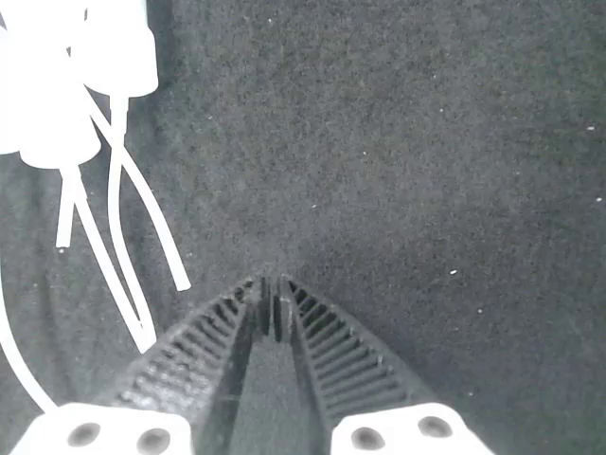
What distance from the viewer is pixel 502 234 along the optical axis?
0.464ft

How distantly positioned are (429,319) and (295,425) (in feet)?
0.187

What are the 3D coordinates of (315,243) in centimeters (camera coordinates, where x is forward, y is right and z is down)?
(14.6, 0.6, 0.7)

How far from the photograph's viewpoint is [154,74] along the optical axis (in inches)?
5.96

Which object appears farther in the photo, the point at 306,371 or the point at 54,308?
the point at 54,308

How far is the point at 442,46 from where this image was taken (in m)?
0.143

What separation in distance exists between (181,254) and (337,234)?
0.179 ft

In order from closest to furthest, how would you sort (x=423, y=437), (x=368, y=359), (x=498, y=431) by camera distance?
(x=423, y=437)
(x=368, y=359)
(x=498, y=431)

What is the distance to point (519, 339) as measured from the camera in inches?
5.53

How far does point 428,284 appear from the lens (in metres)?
0.144

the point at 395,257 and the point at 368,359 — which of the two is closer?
the point at 368,359

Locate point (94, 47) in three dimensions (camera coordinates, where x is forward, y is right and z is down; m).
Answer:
(0.143, -0.067, -0.058)

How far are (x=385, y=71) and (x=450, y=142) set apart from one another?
0.032 m

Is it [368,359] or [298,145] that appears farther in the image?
[298,145]

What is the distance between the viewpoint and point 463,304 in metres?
0.143

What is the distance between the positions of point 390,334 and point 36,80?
146mm

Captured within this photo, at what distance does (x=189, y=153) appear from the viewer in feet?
0.495

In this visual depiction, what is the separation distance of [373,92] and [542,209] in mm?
67

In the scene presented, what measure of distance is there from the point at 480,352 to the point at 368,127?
0.083 meters

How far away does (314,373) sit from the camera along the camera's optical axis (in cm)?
9.4

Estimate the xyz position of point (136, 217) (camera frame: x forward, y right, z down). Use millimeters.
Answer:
(152, -57, -2)

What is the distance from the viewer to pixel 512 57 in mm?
140

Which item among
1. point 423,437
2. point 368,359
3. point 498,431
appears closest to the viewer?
point 423,437
